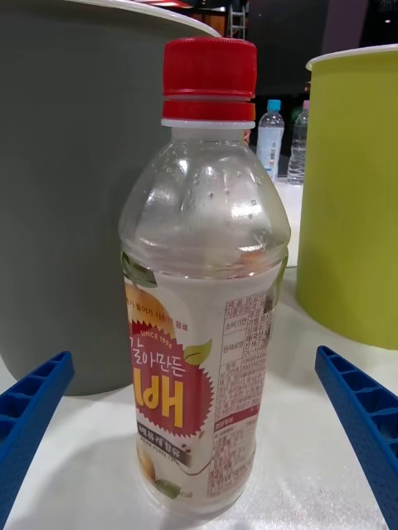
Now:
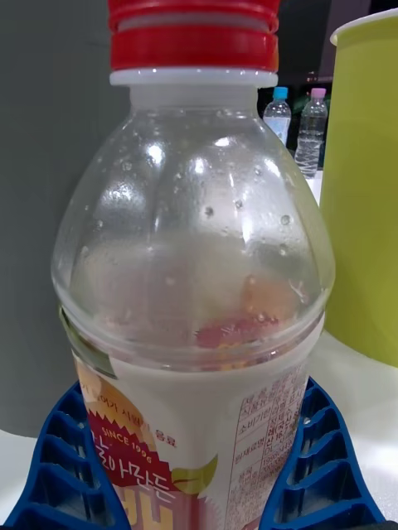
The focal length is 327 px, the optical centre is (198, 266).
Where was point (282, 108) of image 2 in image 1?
[275, 119]
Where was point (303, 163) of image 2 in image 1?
[297, 170]
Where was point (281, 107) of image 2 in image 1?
[275, 118]
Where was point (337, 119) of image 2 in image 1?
[313, 133]
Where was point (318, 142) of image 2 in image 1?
hidden
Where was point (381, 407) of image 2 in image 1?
hidden
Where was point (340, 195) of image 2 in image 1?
[316, 196]
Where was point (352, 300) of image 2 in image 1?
[329, 285]
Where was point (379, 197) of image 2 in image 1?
[346, 197]
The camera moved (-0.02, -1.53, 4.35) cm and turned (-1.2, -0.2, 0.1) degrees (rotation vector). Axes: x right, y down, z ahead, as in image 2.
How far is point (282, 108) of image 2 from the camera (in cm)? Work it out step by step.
Match in image 1: (275, 119)
Lens distortion: small
With the camera's turn undone = (275, 119) rotated by (1.2, 0.2, -0.1) degrees = (277, 110)
Parallax in x = 277 - 282 = -5 px, too small to triangulate
Estimated depth: about 74.2 cm
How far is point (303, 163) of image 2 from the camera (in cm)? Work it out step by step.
Match in image 1: (297, 170)
Lens distortion: small
With the camera's turn undone = (297, 170) rotated by (1.2, 0.2, -0.1) degrees = (299, 162)
Parallax in x = 299 - 303 = -4 px, too small to triangulate
Estimated depth: about 82.8 cm
